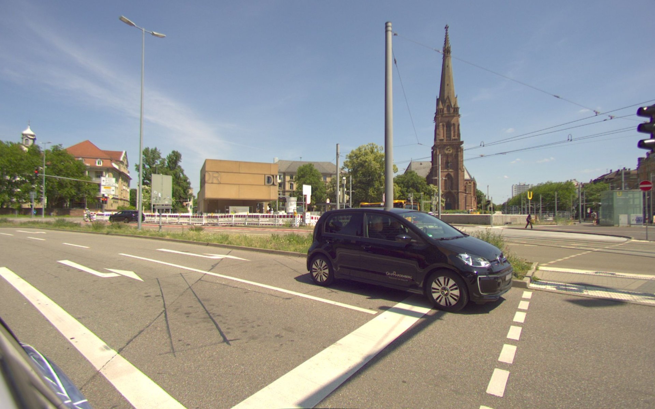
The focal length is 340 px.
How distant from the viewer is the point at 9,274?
806 centimetres

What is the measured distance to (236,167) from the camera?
42.9 meters

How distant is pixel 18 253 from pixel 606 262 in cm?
1981

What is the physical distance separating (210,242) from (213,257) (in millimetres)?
3242

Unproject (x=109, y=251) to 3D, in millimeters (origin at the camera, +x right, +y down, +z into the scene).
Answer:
(-7788, 1725, 12448)

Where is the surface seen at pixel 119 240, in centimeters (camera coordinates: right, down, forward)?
(-1036, 183, 1737)

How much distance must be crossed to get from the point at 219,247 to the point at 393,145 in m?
7.21

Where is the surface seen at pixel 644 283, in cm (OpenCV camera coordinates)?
(641, 155, 678)

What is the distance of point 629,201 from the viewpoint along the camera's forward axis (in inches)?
1545

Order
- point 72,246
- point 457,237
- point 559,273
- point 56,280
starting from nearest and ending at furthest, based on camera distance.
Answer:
point 457,237, point 56,280, point 559,273, point 72,246

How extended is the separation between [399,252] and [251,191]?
39680 millimetres

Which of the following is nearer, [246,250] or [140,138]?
[246,250]

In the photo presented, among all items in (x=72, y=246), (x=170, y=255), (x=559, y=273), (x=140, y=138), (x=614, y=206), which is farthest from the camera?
(x=614, y=206)

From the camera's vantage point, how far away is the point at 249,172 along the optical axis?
4354 cm

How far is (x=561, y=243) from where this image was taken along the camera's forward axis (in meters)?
17.2

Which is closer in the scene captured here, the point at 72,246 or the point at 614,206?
the point at 72,246

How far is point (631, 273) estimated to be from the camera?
8323 millimetres

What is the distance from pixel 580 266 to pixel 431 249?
7293 mm

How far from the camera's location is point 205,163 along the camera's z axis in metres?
41.5

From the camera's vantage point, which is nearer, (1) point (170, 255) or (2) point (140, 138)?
(1) point (170, 255)

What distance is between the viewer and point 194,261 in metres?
9.76

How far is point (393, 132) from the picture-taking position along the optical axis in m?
10.6

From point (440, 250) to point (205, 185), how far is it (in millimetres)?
39862
